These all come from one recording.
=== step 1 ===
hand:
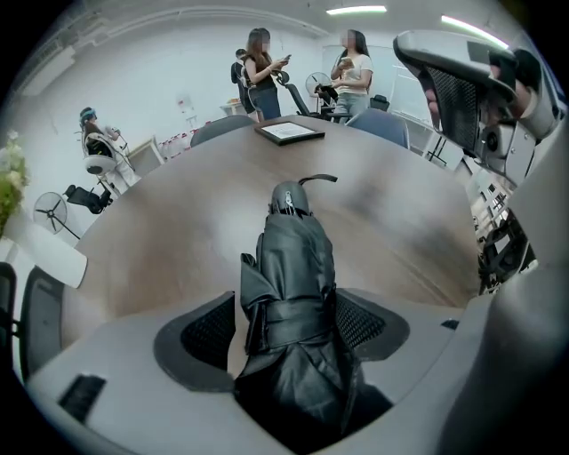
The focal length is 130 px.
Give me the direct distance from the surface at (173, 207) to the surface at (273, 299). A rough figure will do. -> 237 mm
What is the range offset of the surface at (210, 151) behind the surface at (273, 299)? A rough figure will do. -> 247 mm
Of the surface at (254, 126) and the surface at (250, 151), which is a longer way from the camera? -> the surface at (254, 126)
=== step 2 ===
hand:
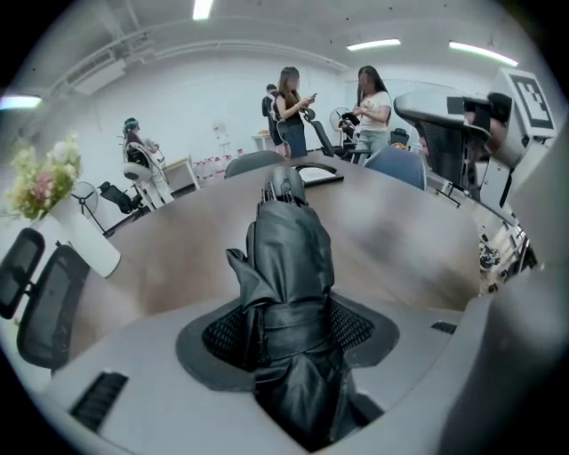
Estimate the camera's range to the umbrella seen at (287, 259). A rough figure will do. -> 87 mm
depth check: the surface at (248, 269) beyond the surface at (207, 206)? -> no
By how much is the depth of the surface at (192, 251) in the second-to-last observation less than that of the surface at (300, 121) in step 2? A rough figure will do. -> 1098 mm
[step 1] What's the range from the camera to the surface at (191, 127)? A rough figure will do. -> 1818 mm
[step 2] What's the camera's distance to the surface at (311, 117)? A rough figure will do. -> 1221 mm
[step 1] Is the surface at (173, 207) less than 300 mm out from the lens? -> yes
